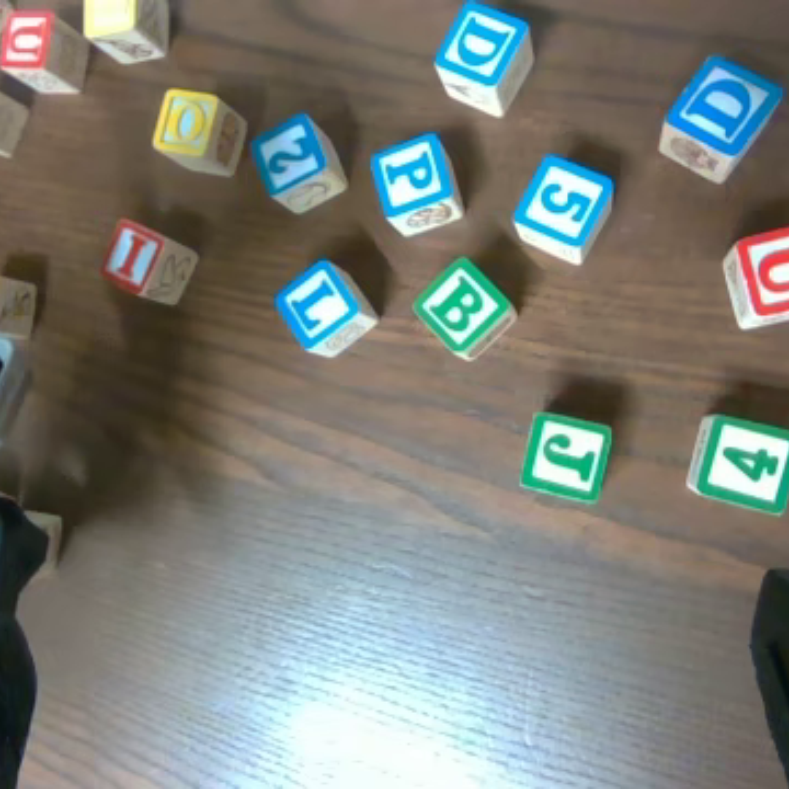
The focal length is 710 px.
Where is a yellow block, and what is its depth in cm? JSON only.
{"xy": [187, 108], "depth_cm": 33.4}
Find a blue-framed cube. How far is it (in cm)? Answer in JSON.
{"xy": [728, 101], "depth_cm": 26.3}
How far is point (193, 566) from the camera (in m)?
0.355
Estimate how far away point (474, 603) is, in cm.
31.1
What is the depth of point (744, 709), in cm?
27.7
